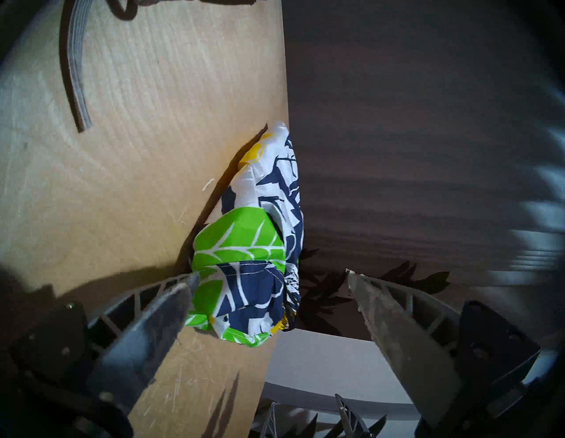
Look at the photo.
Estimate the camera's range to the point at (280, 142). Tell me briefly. 272 millimetres.
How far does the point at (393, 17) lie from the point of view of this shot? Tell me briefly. Close to 589 millimetres.
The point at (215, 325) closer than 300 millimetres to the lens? Yes
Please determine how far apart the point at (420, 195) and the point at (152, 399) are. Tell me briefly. 1185 millimetres or so.
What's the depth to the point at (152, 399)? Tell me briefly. The point at (152, 399) sits about 131 millimetres away.
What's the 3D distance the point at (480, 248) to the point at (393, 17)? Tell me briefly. Roughly 1298 millimetres in a straight line.
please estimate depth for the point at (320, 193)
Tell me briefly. Roughly 1107 millimetres.
